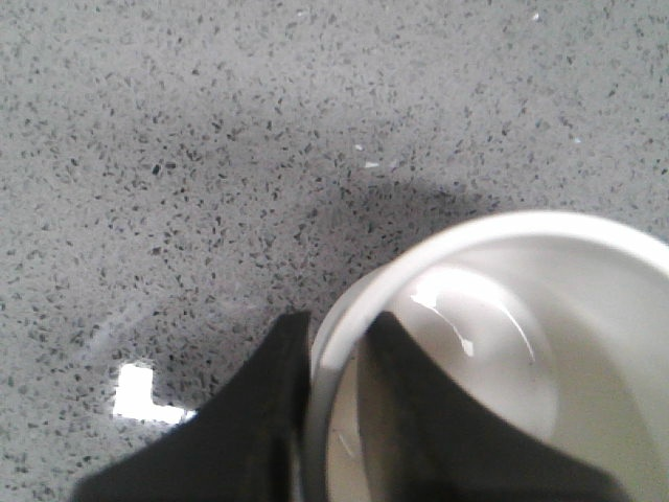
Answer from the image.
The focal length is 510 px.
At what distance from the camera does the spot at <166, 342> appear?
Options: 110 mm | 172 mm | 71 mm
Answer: 172 mm
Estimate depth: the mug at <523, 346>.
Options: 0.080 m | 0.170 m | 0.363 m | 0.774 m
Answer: 0.170 m
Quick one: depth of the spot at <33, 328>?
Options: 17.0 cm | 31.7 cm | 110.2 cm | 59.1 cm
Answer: 17.0 cm
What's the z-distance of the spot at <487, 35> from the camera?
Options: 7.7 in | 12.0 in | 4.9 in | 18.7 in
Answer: 7.7 in
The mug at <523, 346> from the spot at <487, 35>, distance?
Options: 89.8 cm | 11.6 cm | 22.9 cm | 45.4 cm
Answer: 11.6 cm
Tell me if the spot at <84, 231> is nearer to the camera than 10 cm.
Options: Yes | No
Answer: No
